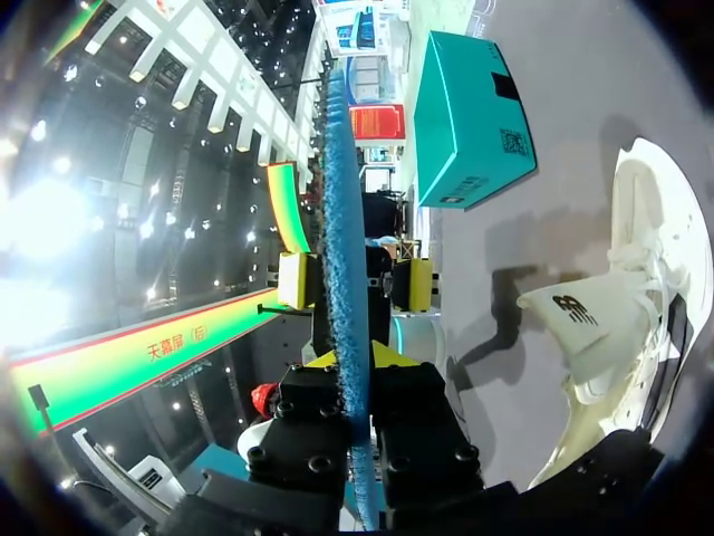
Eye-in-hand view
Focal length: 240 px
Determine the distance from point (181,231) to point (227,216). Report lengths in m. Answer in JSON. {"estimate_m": 1.58}
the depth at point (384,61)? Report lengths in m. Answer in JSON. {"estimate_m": 5.88}
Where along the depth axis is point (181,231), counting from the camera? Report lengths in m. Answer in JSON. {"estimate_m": 4.41}
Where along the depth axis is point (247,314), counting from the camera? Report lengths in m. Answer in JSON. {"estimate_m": 6.44}
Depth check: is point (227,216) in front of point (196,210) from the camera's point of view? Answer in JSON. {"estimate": false}
